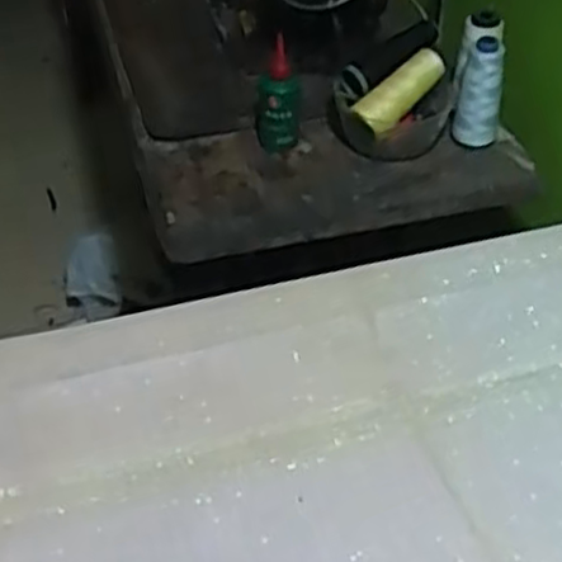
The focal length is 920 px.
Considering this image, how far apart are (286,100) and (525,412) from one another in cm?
38.6

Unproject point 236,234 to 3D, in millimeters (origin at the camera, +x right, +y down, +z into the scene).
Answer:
(-41, -44, 861)

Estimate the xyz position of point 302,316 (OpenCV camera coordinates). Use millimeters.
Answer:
(18, 28, 745)

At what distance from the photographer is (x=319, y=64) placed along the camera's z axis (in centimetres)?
100.6

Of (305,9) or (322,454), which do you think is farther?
(305,9)

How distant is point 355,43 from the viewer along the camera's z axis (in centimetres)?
103.1

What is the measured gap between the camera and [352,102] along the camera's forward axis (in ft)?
2.95

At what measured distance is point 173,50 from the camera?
0.95 meters

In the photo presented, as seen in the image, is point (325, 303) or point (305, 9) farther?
point (305, 9)

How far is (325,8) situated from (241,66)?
112 mm

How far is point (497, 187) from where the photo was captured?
88.8 cm

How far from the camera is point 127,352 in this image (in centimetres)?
72.8

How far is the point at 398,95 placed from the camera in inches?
34.93

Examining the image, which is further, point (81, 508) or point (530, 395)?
point (530, 395)

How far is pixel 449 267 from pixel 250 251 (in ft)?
0.61

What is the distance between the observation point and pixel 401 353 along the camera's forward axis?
2.368ft

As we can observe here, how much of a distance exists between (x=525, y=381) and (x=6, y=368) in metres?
0.40

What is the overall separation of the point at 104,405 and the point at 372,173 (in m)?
0.36

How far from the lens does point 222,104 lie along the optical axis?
38.12 inches

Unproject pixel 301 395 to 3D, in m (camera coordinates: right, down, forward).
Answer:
(0.015, 0.085, 0.693)

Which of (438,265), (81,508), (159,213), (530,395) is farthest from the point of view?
(159,213)

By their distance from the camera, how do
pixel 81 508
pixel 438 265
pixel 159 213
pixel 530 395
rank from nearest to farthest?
pixel 81 508 → pixel 530 395 → pixel 438 265 → pixel 159 213

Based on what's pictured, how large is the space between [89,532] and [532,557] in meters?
0.29
